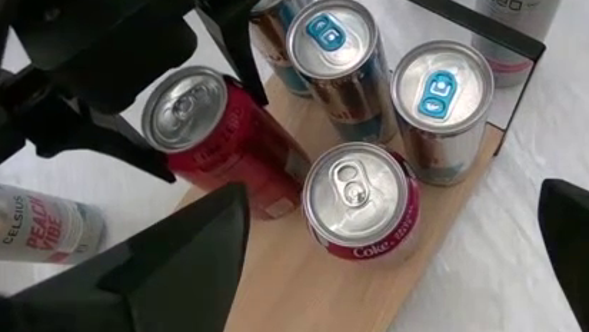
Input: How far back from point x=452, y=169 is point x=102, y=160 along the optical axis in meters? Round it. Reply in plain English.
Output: Looks like 0.21 m.
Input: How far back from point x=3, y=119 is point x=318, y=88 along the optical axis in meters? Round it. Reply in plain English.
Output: Looks like 0.05 m.
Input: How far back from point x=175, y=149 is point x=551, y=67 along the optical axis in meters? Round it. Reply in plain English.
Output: Looks like 0.13 m.
